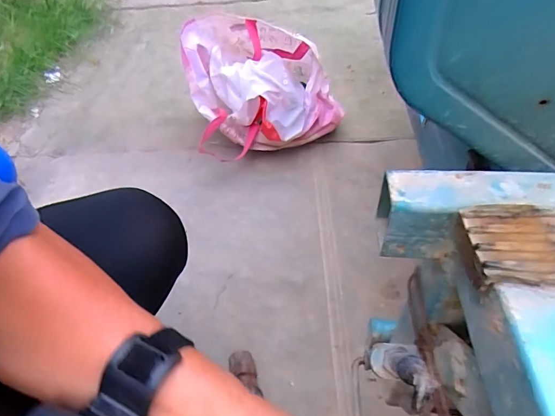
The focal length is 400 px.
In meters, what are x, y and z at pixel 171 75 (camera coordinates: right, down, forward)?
(-0.360, -0.444, 1.309)

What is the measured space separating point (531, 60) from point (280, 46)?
31.65 inches

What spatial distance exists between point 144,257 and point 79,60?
4.306 ft

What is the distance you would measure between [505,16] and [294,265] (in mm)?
570

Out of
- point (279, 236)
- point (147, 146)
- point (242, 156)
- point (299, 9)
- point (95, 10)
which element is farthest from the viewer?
point (95, 10)

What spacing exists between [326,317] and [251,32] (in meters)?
0.660

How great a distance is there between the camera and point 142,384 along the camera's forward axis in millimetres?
217

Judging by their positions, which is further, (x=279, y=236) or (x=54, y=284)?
(x=279, y=236)

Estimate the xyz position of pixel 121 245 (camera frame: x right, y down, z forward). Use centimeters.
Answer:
(-17.3, 4.1, 42.3)

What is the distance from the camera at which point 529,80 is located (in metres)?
0.227

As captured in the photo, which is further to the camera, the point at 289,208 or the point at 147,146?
the point at 147,146

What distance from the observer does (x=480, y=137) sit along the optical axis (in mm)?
253

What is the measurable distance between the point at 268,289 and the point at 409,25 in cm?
55.1

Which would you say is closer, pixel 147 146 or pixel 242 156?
pixel 242 156

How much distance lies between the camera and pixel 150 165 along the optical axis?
3.326 ft

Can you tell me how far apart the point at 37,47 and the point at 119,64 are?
29.3 centimetres

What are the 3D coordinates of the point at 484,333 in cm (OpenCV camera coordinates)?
(8.5, 5.2, 17.4)

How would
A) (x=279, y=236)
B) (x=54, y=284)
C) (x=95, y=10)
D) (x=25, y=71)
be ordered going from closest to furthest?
1. (x=54, y=284)
2. (x=279, y=236)
3. (x=25, y=71)
4. (x=95, y=10)

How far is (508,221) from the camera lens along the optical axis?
0.181 m

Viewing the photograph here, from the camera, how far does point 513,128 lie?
9.87 inches

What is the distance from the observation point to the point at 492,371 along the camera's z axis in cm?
16.8

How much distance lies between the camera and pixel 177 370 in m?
0.232

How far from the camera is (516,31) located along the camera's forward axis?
217mm
